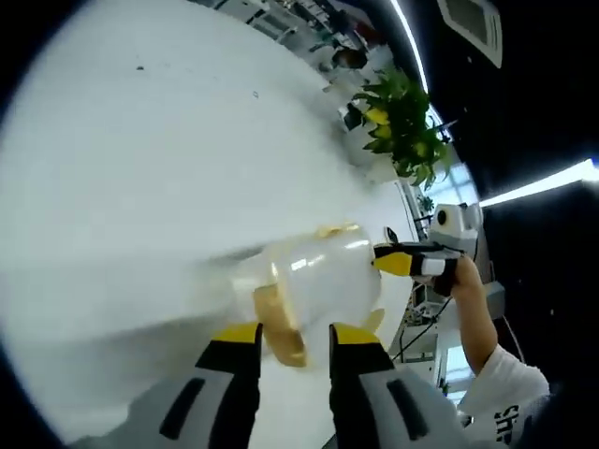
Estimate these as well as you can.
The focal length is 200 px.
Estimate the depth separation of pixel 372,147 relative to pixel 299,181. Give it in mm. No need to be exact.
148 mm
From the camera, how far is pixel 221,127? Give it in mm. No need to be exact.
215 mm
Please tell me the depth of pixel 243,99 as seen from the camera. Give it in mm. No need to be exact.
265 mm
Quick one: pixel 179,262 nearer the lens than pixel 286,123?
Yep
From where this photo was taken, how far away is pixel 204,117? Give it in mm. No need to be exact.
198 mm
